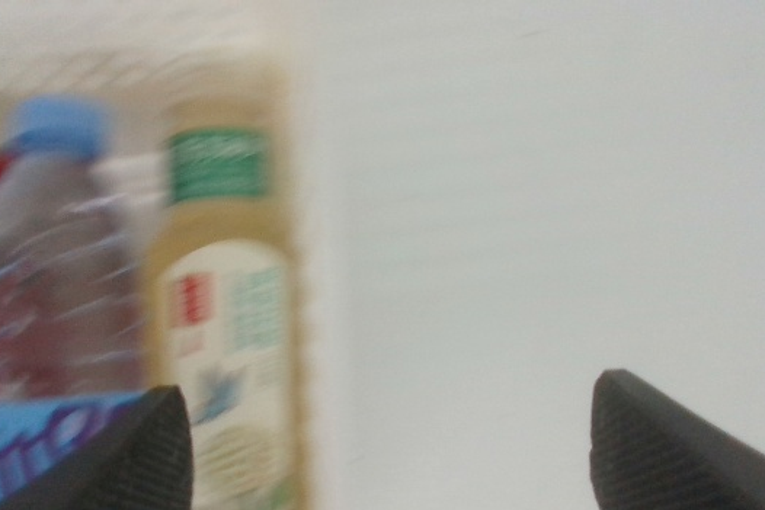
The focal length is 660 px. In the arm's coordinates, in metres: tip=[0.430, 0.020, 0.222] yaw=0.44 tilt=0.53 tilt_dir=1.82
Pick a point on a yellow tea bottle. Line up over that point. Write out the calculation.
Yellow tea bottle: at (223, 342)
Going straight down, the gripper lands at: (341, 391)
Offset right in the picture: about -0.047 m
Offset up in the picture: about 0.022 m
Picture right, in the arm's axes = (cos(yaw), sin(yaw)) = (cos(0.44), sin(0.44)) = (0.905, 0.426)
Picture up, in the arm's axes = (-sin(yaw), cos(yaw)) = (-0.426, 0.905)
Move = offset right * picture right + offset up * picture up = -0.047 * (0.905, 0.426) + 0.022 * (-0.426, 0.905) = (-0.052, 0.000) m
New position = tip + move = (0.430, 0.020) + (-0.052, 0.000) = (0.378, 0.020) m
Length of the move = sqrt((-0.052)^2 + 0.000^2) = 0.052 m
Already lined up (within 0.02 m)? 0.052 >= 0.02, so no
